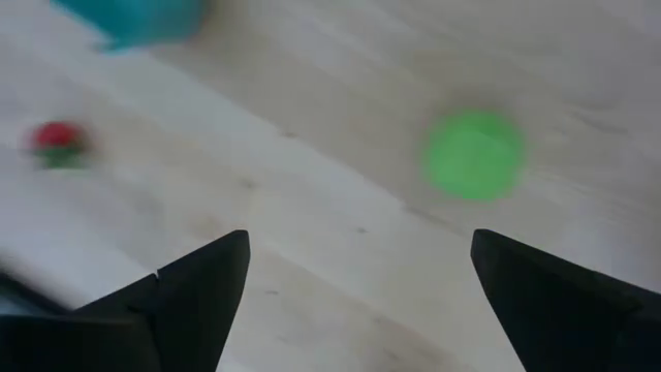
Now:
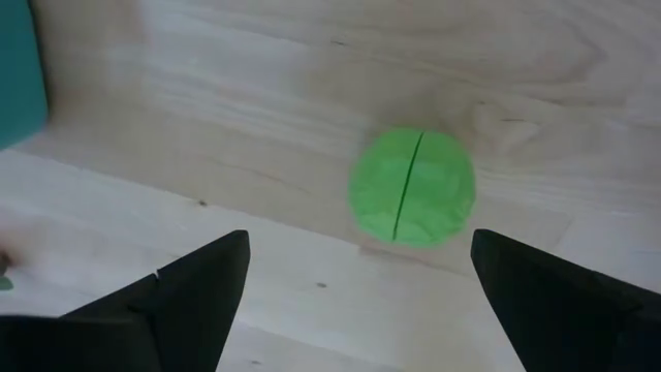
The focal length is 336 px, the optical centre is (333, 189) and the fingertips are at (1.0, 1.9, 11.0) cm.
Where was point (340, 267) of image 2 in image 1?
[382, 217]
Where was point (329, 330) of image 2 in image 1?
[353, 273]
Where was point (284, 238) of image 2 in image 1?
[345, 182]
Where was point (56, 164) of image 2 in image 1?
[175, 72]
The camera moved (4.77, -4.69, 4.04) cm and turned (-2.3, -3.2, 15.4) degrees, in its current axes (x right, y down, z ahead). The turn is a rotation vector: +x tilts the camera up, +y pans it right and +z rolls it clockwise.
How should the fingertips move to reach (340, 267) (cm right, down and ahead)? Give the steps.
Same point in image 1: (382, 217)
Lens distortion: small
Without the rotation = (382, 217) rotated by (2.3, 3.2, -15.4) degrees = (405, 187)
Shift in y = 187 - 267 = -80 px
Pixels from centre = 187 - 189 = -2 px
Depth = (focal length × move down - pixels from centre × move ahead) / shift = (336 × (-4.69) - (-2) × 4.04) / (-80) = (-1575.84 - (-8.08)) / (-80) = -1567.76 / (-80) = 19.6 cm
Right of the camera = (x - centre x) × depth / focal length = (340 - 333) × 19.6 / 336 = 0.4 cm
Down from the camera = (y - centre y) × depth / focal length = (267 - 189) × 19.6 / 336 = 4.6 cm
From the fingertips = (right, down, depth) - fingertips = (0.4, 4.6, 19.6) - (1.0, 1.9, 11.0) = (-0.6, 2.7, 8.6) cm
Between the fingers? no
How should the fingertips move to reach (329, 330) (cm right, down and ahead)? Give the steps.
Same point in image 1: (353, 273)
Lens distortion: small
Without the rotation = (353, 273) rotated by (2.3, 3.2, -15.4) degrees = (391, 249)
Shift in y = 249 - 330 = -81 px
Pixels from centre = 249 - 189 = 60 px
Depth = (focal length × move down - pixels from centre × move ahead) / shift = (336 × (-4.69) - 60 × 4.04) / (-81) = (-1575.84 - 242.4) / (-81) = -1818.24 / (-81) = 22.4 cm
Right of the camera = (x - centre x) × depth / focal length = (329 - 333) × 22.4 / 336 = -0.3 cm
Down from the camera = (y - centre y) × depth / focal length = (330 - 189) × 22.4 / 336 = 9.4 cm
From the fingertips = (right, down, depth) - fingertips = (-0.3, 9.4, 22.4) - (1.0, 1.9, 11.0) = (-1.3, 7.5, 11.4) cm
Between the fingers? no
